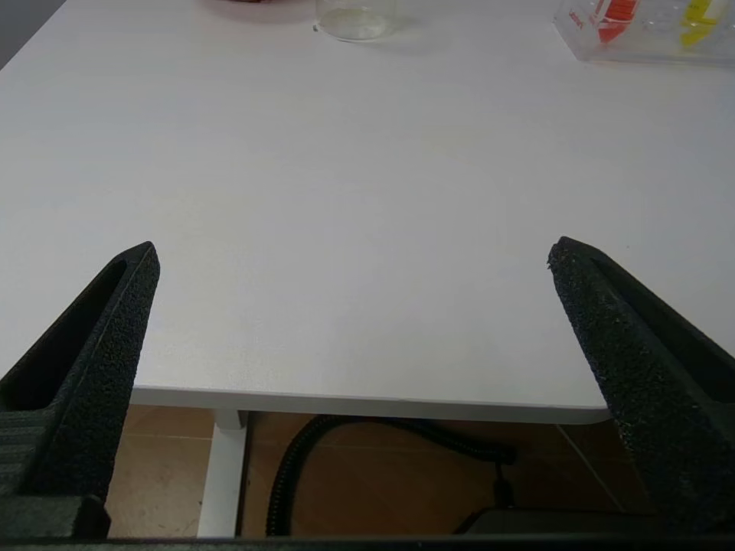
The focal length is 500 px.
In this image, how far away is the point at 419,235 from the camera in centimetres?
29.5

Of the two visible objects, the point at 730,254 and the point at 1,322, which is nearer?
the point at 1,322

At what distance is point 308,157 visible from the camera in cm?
32.8

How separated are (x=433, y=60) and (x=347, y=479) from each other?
30.07 inches

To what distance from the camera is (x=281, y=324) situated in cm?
24.6

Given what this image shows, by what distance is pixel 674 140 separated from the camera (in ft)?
1.25

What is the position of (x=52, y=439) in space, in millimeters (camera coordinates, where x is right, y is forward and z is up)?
(-44, 64, -23)

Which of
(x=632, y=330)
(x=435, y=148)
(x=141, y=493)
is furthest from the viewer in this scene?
(x=141, y=493)

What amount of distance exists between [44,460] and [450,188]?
0.949 ft

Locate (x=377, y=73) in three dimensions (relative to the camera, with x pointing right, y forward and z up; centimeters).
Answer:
(0.7, 39.9, 16.4)

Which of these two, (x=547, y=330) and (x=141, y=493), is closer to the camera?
(x=547, y=330)

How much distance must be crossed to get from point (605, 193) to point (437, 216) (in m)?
0.12

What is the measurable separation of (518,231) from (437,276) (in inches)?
2.55

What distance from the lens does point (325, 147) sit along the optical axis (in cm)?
33.6

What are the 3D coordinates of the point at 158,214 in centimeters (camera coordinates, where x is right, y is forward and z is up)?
(-12.5, 28.2, 3.6)

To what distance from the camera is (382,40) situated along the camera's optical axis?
0.43 meters

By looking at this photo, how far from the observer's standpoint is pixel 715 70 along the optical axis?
1.477 feet

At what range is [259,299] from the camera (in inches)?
10.01

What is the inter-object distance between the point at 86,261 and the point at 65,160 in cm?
9.1

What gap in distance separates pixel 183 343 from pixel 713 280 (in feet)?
0.96

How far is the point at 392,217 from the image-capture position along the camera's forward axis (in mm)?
301

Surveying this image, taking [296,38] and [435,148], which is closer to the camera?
[435,148]

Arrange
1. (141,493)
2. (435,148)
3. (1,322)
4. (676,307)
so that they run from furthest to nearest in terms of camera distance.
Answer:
(141,493), (435,148), (676,307), (1,322)
